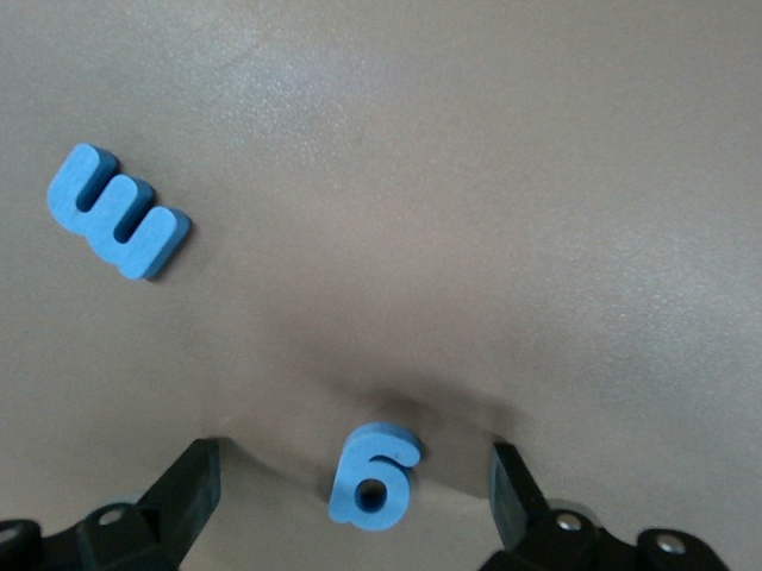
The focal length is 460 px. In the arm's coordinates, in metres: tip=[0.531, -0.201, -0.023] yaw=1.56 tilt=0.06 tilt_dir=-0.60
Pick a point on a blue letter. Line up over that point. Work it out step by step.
Blue letter: at (374, 472)
Going straight down, the gripper lands at: (355, 464)
Gap right in the picture ≈ 0.008 m
Gap up in the picture ≈ 0.010 m
Picture right, in the arm's axes = (cos(yaw), sin(yaw)) = (cos(1.56), sin(1.56)) = (0.011, 1.000)
Picture up, in the arm's axes = (-sin(yaw), cos(yaw)) = (-1.000, 0.011)
Move = gap right × picture right + gap up × picture up = 0.008 × (0.011, 1.000) + 0.010 × (-1.000, 0.011) = (-0.010, 0.008) m
New position = tip + move = (0.531, -0.201) + (-0.010, 0.008) = (0.521, -0.193) m
Length of the move = √((-0.010)² + 0.008²) = 0.013 m
Lined up before moving (within 0.02 m)? 0.013 < 0.02, so yes
